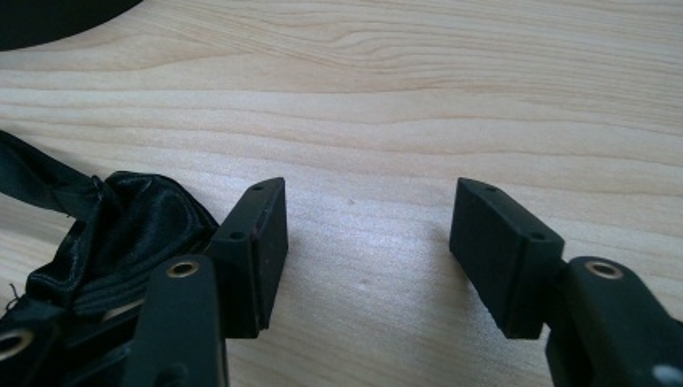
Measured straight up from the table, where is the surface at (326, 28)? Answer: It's 0.0 cm up.
